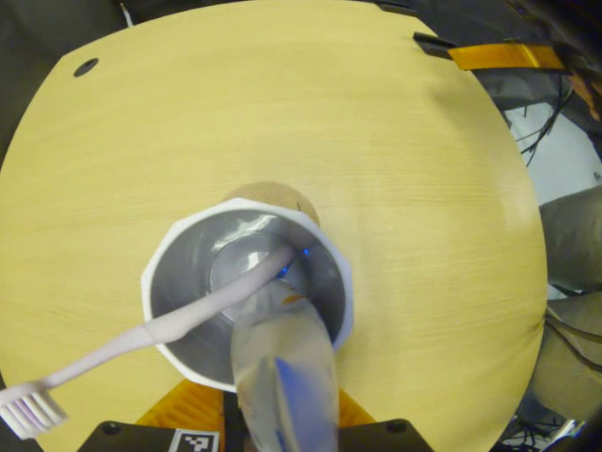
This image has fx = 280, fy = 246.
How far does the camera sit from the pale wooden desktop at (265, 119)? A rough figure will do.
~31cm
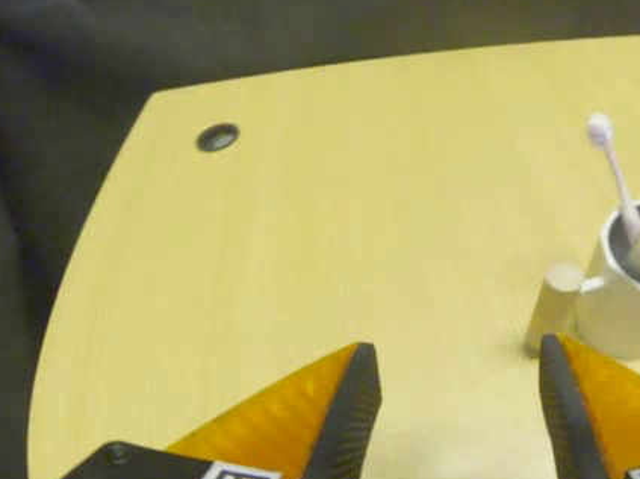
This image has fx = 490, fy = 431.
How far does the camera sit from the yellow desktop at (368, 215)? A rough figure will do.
~49cm
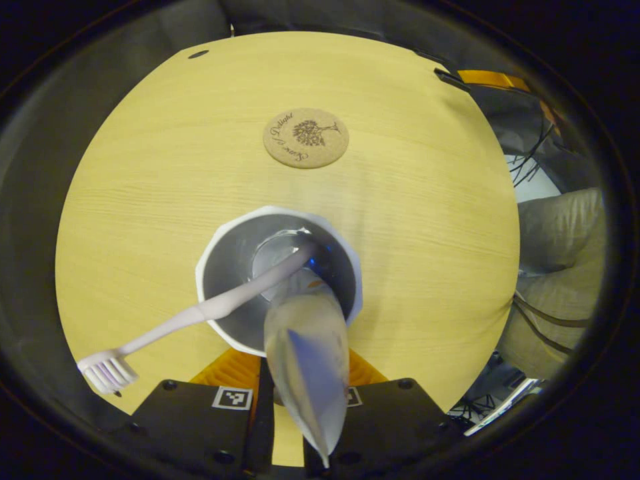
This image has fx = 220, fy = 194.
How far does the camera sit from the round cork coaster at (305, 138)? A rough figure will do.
~23cm
